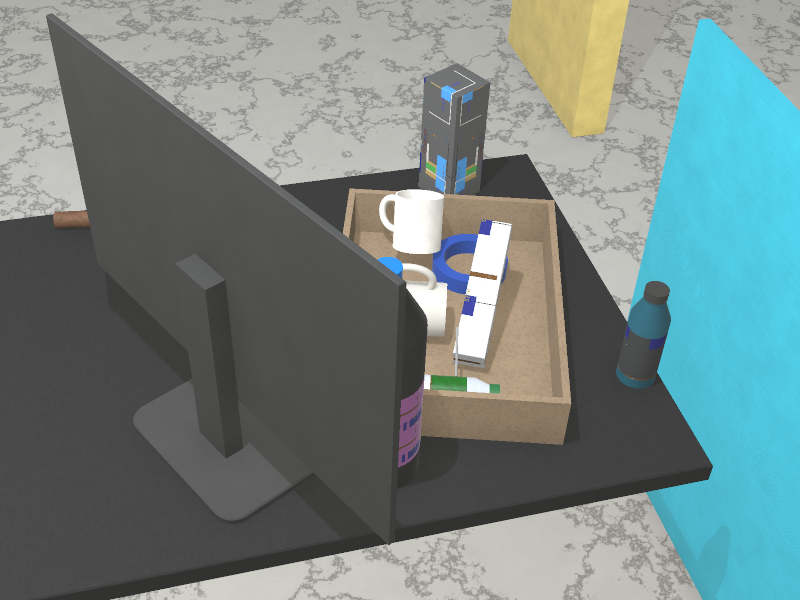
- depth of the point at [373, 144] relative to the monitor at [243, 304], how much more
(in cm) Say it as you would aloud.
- one hundred ninety-eight centimetres
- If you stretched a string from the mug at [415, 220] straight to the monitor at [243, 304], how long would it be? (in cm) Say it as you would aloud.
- forty-five centimetres
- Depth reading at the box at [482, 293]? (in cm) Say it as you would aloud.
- one hundred forty-one centimetres
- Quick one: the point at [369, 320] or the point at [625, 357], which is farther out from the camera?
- the point at [625, 357]
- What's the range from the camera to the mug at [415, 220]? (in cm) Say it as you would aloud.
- one hundred fifty centimetres
